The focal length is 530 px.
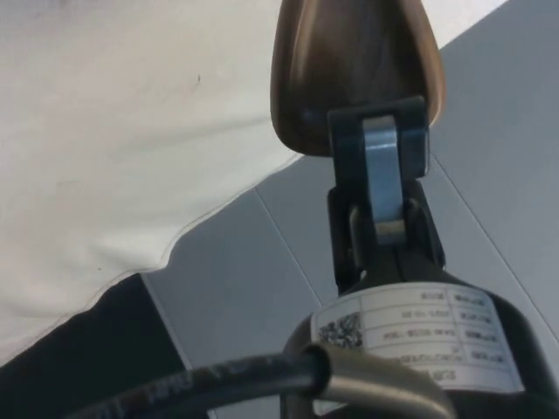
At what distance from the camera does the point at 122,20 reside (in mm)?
286

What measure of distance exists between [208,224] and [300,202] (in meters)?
0.147

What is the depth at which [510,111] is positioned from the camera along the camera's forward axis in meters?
0.697

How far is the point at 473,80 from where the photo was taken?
2.291 ft

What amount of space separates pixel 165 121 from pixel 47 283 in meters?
0.269

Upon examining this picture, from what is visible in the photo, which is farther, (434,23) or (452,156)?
(452,156)

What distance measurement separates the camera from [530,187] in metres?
0.708

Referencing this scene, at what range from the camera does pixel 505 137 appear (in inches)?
27.73

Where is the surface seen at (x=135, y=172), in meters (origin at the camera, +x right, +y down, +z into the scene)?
(-0.123, -0.039, 0.451)

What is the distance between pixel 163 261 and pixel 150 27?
1.518 feet

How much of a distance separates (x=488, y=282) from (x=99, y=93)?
60.6 centimetres

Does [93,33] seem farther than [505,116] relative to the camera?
No

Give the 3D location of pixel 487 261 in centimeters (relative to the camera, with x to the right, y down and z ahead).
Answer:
(29.0, 6.0, 74.9)

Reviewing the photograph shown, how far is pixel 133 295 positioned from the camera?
0.835m

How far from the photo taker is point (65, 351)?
84.8cm

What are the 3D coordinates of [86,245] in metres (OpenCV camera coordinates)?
(-0.194, 0.027, 0.533)

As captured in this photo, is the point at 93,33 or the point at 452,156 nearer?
the point at 93,33

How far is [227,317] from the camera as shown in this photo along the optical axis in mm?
835

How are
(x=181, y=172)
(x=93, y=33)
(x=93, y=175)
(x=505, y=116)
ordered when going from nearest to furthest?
(x=93, y=33), (x=93, y=175), (x=181, y=172), (x=505, y=116)

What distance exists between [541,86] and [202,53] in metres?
0.507

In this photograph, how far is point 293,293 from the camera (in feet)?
2.635

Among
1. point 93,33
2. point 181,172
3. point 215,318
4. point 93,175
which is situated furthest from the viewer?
point 215,318

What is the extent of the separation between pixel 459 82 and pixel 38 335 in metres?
0.654
